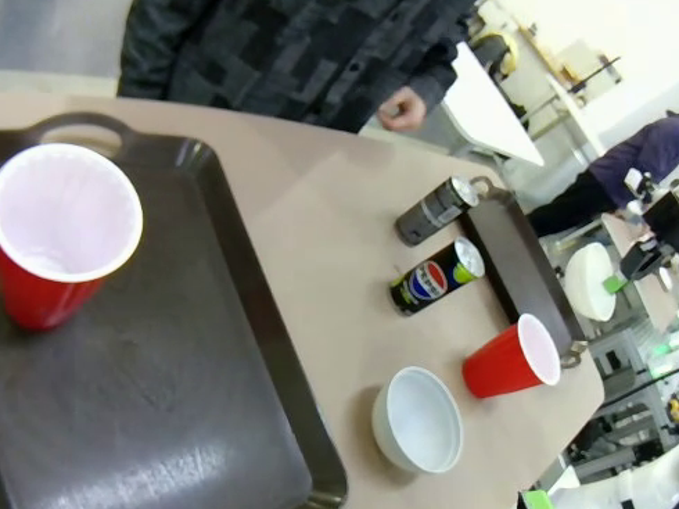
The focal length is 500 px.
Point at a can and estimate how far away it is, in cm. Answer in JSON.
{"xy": [453, 196], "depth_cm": 68.6}
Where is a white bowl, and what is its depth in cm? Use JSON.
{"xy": [417, 422], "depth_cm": 59.5}
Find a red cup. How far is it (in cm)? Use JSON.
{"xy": [521, 359], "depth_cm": 63.4}
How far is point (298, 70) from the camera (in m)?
0.592
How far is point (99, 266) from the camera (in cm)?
28.6
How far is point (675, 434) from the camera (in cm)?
205.4
